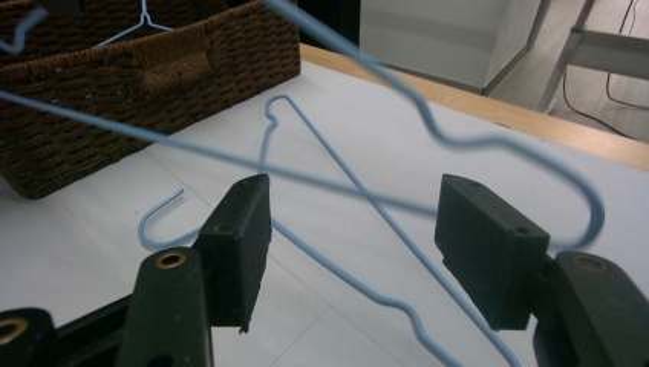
<question>Report the point-to-point distance between the spot at pixel (446, 127) and the spot at pixel (97, 80). (Unit: cm) Leave out the unit.</question>
<answer>36.6</answer>
<question>I'm trying to tell which is farther from the camera, the spot at pixel (72, 142) or the spot at pixel (403, 126).</question>
<answer>spot at pixel (403, 126)</answer>
<question>Of the spot at pixel (403, 308) and the spot at pixel (103, 201), which one is farther from the camera?</question>
<answer>spot at pixel (103, 201)</answer>
<question>depth from camera for the spot at pixel (319, 279)
(Unit: cm) Leave out the unit.</question>
<answer>24.4</answer>
<question>The spot at pixel (97, 80) is how far from the camera? (Unit: cm) Leave out the unit.</question>
<answer>31.3</answer>
<question>Is the spot at pixel (446, 127) out past 50cm from the camera? Return a boolean.</question>
<answer>False</answer>
